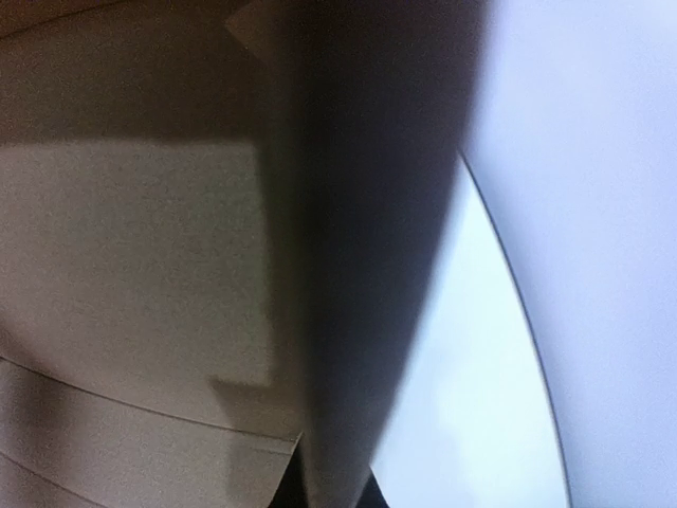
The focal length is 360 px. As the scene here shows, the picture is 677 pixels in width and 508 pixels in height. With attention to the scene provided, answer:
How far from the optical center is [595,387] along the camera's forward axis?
1.318 feet

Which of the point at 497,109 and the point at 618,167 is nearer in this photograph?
the point at 618,167

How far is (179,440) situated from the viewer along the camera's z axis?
157 mm

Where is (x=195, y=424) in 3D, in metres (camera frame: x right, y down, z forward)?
(-0.069, 0.087, 0.163)

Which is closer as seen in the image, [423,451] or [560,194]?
[423,451]

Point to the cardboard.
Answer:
(159, 265)

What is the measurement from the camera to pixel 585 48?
329 millimetres

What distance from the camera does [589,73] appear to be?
0.336 m

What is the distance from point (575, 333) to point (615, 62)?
0.367 meters

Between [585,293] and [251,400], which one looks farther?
[585,293]

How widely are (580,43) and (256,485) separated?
21.82 inches

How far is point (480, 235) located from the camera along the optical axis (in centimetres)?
46.1

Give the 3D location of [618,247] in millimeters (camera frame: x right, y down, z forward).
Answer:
(366, -9, 357)

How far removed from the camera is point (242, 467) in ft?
0.499

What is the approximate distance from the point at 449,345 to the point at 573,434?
320 millimetres

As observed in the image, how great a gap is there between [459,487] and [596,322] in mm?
284

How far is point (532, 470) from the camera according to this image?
381 millimetres

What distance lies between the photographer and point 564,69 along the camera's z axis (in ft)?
1.191
